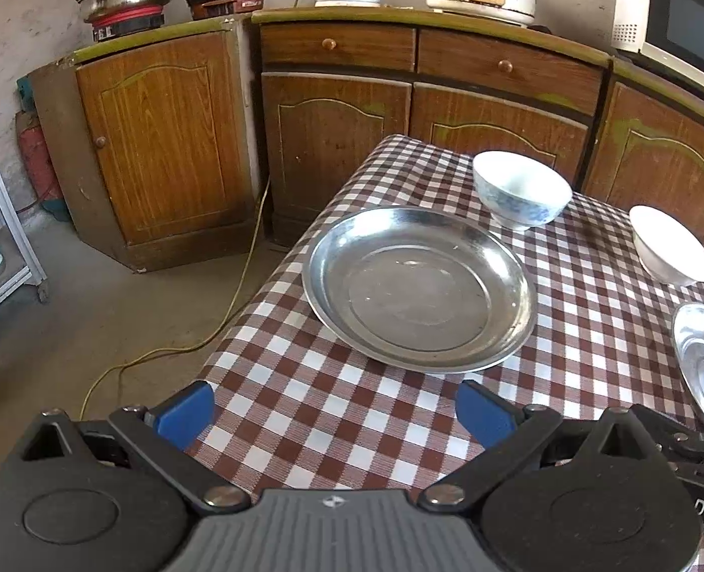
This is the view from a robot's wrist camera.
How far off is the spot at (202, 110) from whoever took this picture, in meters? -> 0.794 meters
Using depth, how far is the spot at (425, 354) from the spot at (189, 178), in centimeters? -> 84.4 centimeters
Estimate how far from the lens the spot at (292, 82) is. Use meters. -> 0.781 meters
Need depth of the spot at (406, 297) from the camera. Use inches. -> 13.7 inches
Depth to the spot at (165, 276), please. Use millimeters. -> 1028 millimeters
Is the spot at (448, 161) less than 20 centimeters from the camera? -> no
